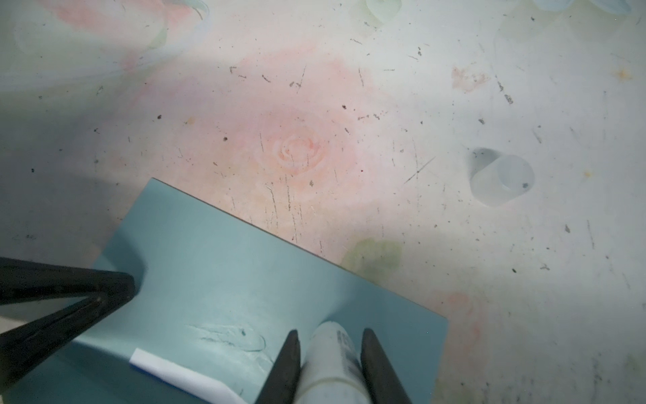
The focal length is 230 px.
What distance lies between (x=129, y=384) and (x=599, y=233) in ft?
1.013

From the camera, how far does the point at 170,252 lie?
149mm

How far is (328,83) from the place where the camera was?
18.8 cm

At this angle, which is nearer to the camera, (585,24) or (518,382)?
(518,382)

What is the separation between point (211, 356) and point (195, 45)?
230 millimetres

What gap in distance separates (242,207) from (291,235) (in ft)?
0.132

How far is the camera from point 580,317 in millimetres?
140

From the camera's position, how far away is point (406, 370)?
0.132 m

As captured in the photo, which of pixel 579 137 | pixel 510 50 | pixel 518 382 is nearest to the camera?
pixel 518 382

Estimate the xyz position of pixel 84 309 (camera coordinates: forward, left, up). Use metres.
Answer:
(0.120, 0.129, -0.048)

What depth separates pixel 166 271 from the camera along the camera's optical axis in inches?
5.74

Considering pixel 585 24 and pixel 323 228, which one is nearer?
pixel 323 228

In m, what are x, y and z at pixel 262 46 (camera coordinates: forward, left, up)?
(0.199, 0.057, 0.135)

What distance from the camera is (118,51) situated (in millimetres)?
198

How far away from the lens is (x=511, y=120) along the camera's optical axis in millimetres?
179

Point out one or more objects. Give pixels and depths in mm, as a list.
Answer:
- white paper letter (181, 376): 130 mm

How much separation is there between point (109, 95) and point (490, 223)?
1.003ft

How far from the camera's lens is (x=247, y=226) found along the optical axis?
15.4 centimetres
